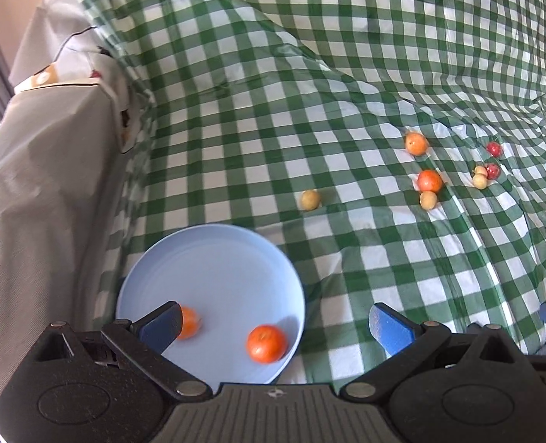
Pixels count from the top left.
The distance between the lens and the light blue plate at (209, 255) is 12.6 inches.
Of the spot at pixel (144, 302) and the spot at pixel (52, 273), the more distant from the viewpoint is the spot at pixel (144, 302).
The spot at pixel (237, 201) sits 15.1 inches from the camera.
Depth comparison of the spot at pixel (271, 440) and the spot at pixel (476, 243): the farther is the spot at pixel (476, 243).
